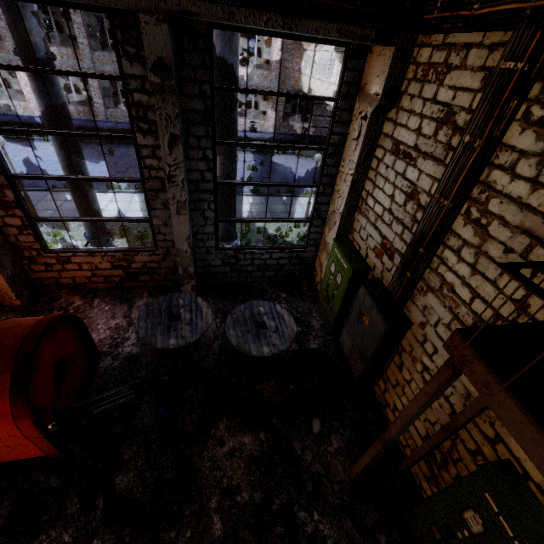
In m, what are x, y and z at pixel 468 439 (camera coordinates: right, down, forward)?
(3.01, 2.55, 4.16)

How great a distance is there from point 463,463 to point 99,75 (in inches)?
367

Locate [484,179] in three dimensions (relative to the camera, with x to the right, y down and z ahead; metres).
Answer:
(2.96, -1.28, 3.78)

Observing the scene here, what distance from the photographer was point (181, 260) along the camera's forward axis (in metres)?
7.24

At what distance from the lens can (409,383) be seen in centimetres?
543

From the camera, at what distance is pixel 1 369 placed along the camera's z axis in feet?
13.5

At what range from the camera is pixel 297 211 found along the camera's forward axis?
1491cm

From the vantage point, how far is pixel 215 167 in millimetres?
6691

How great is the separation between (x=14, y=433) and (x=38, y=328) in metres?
1.62

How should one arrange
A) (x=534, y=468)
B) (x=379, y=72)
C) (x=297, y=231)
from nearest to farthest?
1. (x=534, y=468)
2. (x=379, y=72)
3. (x=297, y=231)

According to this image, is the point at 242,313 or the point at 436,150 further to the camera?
the point at 242,313

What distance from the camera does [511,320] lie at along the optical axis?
3.50m

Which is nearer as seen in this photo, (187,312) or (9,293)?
(187,312)

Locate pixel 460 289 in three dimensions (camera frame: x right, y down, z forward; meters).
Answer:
(2.92, 0.27, 4.22)

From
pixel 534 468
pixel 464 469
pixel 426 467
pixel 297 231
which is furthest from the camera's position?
pixel 297 231

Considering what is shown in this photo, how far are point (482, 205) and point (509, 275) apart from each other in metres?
1.04

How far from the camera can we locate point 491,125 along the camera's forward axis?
11.7 ft

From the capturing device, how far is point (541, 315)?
317 centimetres

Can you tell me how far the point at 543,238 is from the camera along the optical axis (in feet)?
10.3

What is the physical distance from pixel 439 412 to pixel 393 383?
122 cm

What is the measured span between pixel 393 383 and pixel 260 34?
7.63 m

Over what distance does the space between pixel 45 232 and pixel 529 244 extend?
14646 mm

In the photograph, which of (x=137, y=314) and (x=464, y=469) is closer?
(x=464, y=469)
